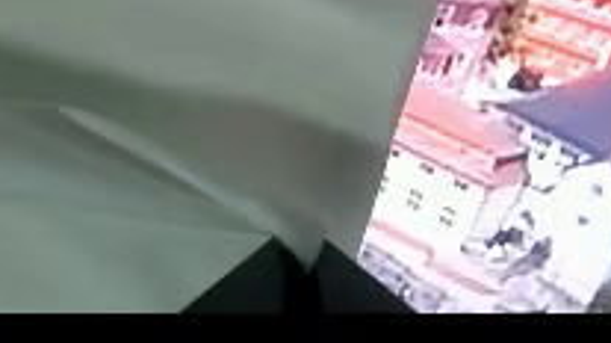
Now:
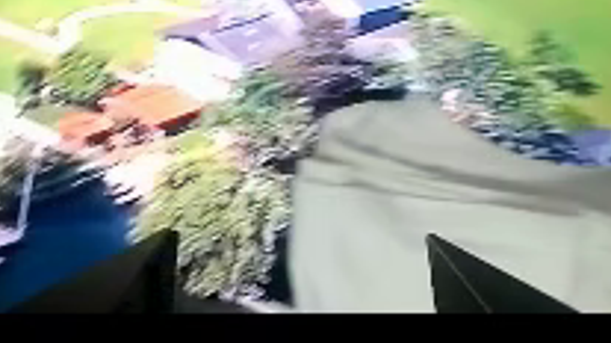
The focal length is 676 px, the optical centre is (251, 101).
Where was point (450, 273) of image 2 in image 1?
on the gripper
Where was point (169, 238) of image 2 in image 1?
on the gripper
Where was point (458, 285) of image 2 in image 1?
on the gripper
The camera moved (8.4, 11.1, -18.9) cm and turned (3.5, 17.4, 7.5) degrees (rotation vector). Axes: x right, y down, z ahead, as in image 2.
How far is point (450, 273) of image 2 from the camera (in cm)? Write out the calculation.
Same point in image 1: it moves with the camera, so can't triangulate
Estimated depth ≈ 16.8 cm
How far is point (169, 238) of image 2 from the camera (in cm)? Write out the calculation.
Same point in image 1: it moves with the camera, so can't triangulate
Estimated depth ≈ 18.7 cm
